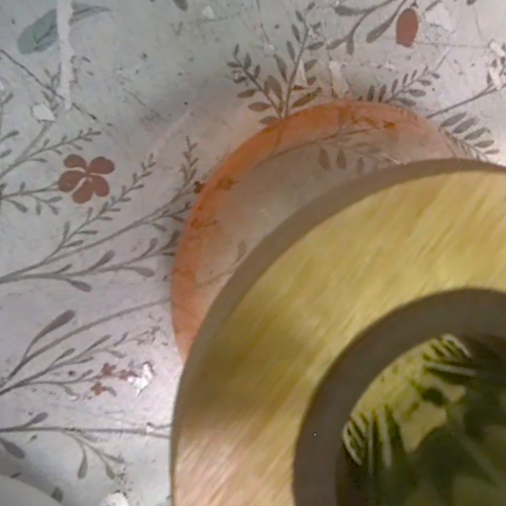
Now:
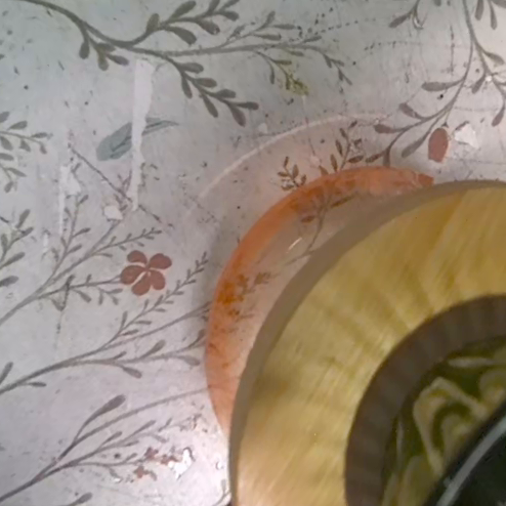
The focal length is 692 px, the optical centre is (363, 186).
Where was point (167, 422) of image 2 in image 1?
[123, 336]
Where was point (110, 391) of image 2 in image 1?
[57, 306]
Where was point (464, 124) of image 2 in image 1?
[435, 3]
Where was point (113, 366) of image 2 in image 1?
[58, 280]
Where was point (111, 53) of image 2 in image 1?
out of view
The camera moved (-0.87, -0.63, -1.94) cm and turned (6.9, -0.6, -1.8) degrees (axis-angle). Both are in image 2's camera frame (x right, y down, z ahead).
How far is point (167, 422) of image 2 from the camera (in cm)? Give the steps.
Same point in image 1: (123, 336)
Lens distortion: small, but non-square pixels can throw off triangulation
Depth by eye: about 22.0 cm
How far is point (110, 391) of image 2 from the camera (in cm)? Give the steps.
Same point in image 1: (57, 306)
Lens distortion: small, but non-square pixels can throw off triangulation
Depth by eye: about 21.4 cm
